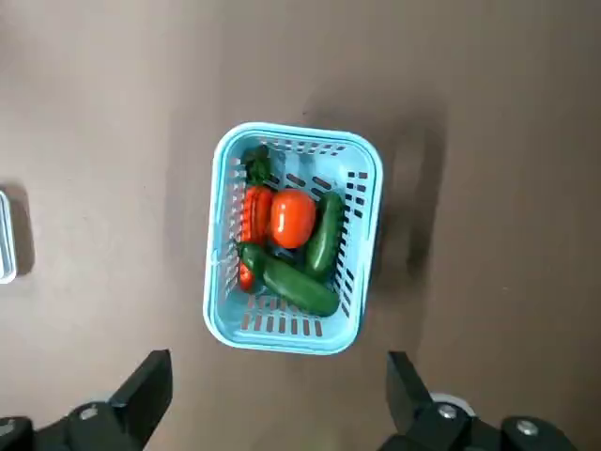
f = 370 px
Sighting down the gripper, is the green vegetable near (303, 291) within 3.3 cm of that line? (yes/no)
no
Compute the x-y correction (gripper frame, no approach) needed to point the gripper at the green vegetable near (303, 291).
right: 1.0 cm, down: 8.0 cm
